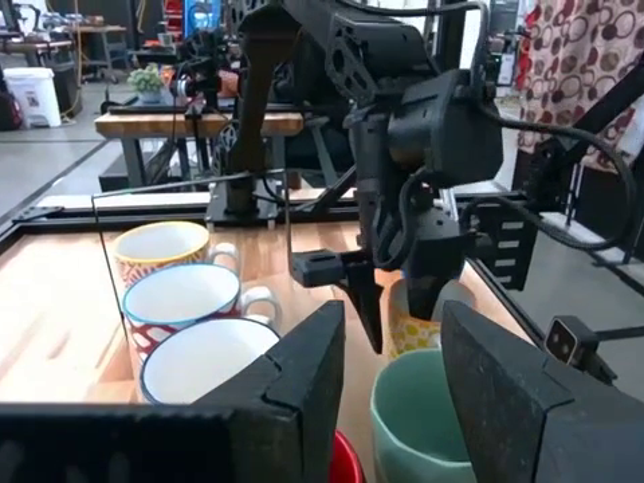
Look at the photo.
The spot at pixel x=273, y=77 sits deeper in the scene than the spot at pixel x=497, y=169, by 12 inches.
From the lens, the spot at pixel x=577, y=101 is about 99 inches away.
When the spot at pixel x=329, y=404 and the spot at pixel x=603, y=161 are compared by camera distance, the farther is the spot at pixel x=603, y=161.
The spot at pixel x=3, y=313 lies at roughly 23 inches from the camera.
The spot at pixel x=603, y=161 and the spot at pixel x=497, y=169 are 107 inches apart.
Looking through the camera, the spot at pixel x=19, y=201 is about 133 inches away.
